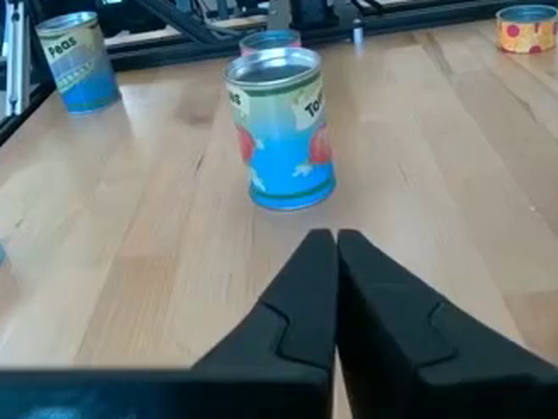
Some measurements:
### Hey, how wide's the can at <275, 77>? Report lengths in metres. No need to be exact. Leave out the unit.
0.06

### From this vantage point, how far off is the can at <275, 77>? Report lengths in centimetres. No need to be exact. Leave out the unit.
37

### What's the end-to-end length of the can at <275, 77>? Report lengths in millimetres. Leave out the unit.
115

